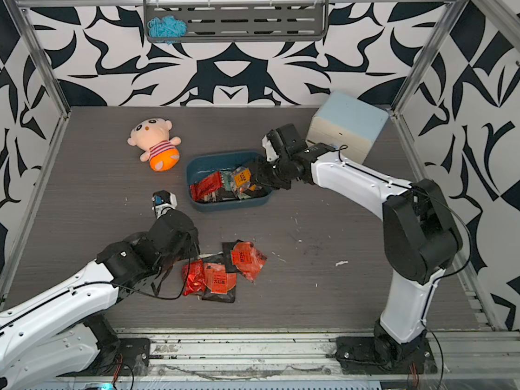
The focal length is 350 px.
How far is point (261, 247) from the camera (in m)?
0.91
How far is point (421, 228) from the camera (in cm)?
53.7
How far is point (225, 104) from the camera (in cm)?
125.1
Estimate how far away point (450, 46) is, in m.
1.01
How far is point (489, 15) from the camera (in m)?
0.83
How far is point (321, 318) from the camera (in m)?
0.81
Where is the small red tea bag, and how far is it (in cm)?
(205, 190), 98.4 cm
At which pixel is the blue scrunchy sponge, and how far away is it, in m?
(167, 27), 0.920 m
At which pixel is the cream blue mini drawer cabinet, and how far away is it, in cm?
(356, 124), 100.7 cm
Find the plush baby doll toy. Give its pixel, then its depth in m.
(152, 135), 1.047 m
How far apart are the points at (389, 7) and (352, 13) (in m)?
0.10
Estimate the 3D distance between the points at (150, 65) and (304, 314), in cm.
83.4
